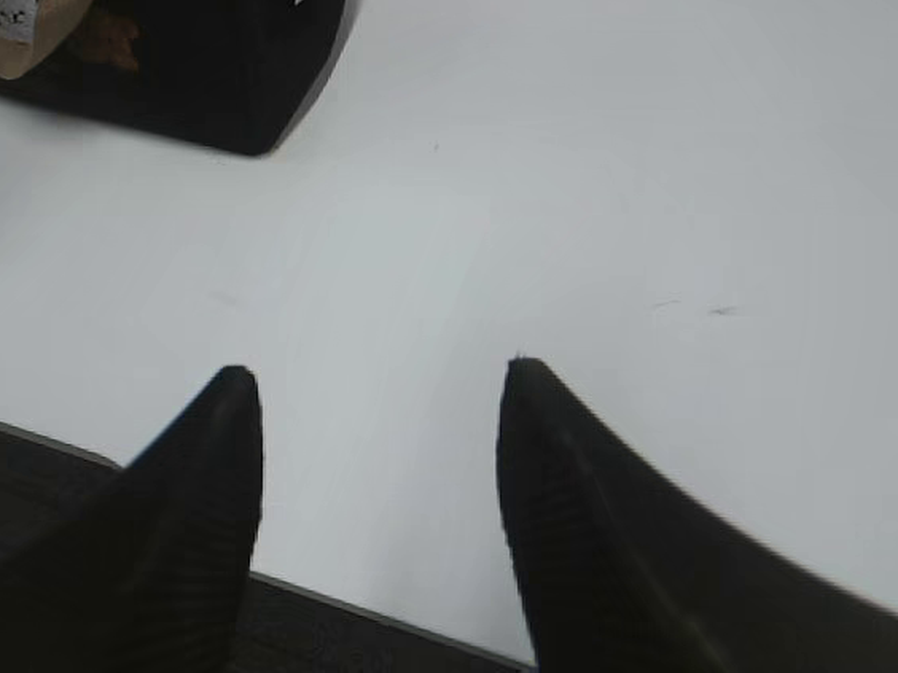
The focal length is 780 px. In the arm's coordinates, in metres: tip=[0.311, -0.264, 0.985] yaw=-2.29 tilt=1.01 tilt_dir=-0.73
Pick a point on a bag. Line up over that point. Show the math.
Bag: pixel (220, 21)
Spot straight below the gripper: (369, 643)
Gap right in the picture ~ -0.071 m
Gap up in the picture ~ 0.262 m
Picture right, in the arm's axes = (cos(yaw), sin(yaw)) = (cos(-2.29), sin(-2.29)) = (-0.659, -0.752)
Picture up, in the arm's axes = (-sin(yaw), cos(yaw)) = (0.752, -0.659)
Move = gap right * picture right + gap up * picture up = -0.071 * (-0.659, -0.752) + 0.262 * (0.752, -0.659) = (0.244, -0.119) m
New position = tip + move = (0.311, -0.264) + (0.244, -0.119) = (0.555, -0.383) m
Distance to move = sqrt(0.244**2 + (-0.119)**2) = 0.271 m
Lined up already (within 0.02 m)? 0.271 >= 0.02, so no
